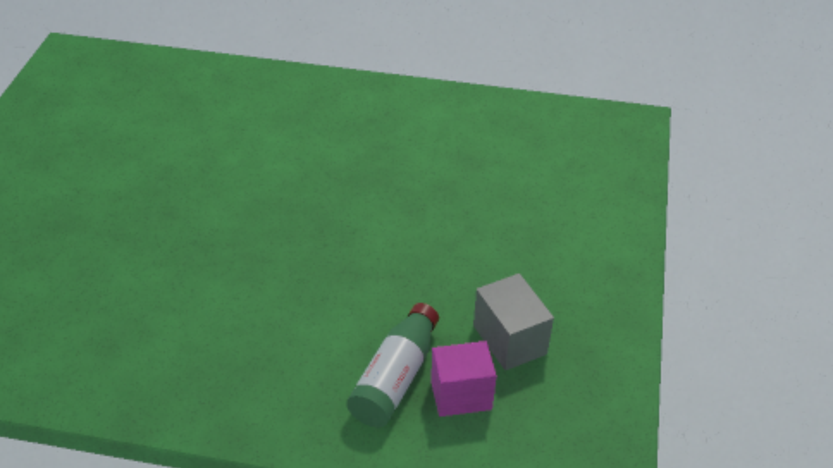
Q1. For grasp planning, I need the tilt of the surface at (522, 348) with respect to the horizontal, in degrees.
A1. 90

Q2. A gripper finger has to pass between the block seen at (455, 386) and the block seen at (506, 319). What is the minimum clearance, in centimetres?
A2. 2

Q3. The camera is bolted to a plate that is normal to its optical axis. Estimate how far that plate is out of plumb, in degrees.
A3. 44

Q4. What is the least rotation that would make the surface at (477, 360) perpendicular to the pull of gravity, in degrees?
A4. 0

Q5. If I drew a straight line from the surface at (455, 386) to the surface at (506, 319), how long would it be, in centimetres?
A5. 9

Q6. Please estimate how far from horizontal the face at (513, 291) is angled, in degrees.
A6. 0

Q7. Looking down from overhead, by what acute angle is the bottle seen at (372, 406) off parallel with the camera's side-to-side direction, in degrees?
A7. 66

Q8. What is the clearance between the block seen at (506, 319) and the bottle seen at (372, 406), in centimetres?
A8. 4

